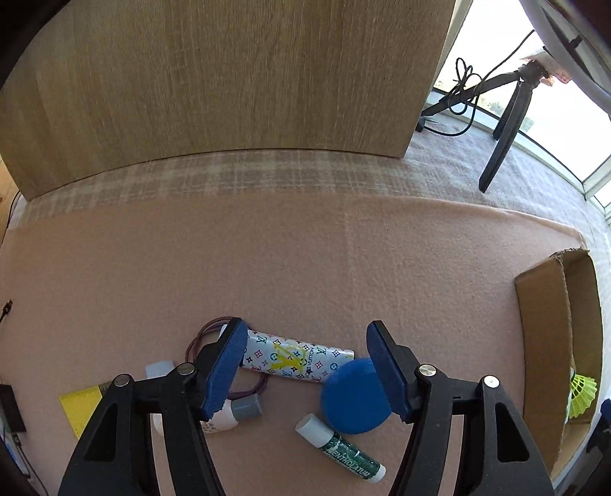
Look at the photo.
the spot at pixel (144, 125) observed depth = 14.7 cm
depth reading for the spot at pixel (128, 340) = 12.6 cm
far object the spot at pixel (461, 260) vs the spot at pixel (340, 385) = the spot at pixel (461, 260)
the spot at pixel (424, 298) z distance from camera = 15.8 cm
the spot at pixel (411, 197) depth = 18.8 cm
